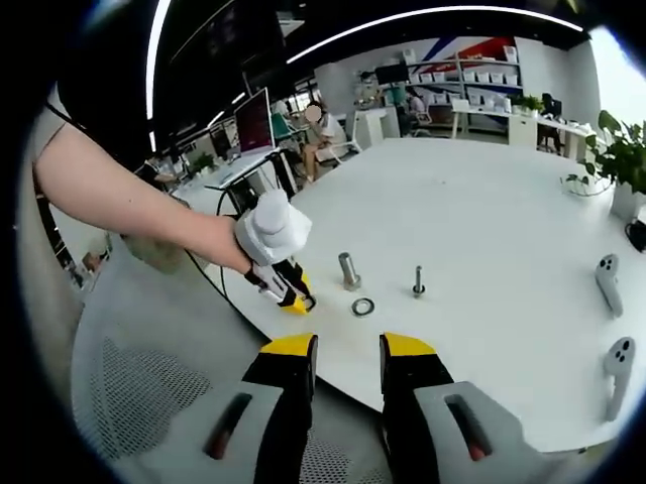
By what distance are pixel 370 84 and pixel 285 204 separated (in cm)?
521.2

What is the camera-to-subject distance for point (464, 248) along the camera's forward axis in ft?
1.164

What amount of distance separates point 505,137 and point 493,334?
208.57 inches

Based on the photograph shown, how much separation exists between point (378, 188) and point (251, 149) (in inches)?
22.70

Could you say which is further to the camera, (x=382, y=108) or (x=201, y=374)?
(x=382, y=108)

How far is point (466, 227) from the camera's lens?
399mm

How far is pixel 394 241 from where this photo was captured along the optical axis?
42.6 centimetres

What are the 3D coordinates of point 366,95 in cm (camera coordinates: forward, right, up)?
(409.9, 60.2, 341.6)

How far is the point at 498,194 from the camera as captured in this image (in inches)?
18.12

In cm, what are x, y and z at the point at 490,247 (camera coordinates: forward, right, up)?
(33.6, 28.4, -1.1)

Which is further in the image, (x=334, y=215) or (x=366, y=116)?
(x=366, y=116)

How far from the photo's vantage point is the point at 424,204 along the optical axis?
1.669 feet

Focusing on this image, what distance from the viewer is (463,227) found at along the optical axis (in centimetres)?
40.2

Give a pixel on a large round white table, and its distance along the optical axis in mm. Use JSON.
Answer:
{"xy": [485, 192], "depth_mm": 486}

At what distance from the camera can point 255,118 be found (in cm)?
69.6

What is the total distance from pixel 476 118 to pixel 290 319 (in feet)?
18.512

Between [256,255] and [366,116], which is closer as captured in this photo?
[256,255]

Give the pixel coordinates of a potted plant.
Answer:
(616, 151)

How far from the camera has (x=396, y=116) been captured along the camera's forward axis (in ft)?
11.890
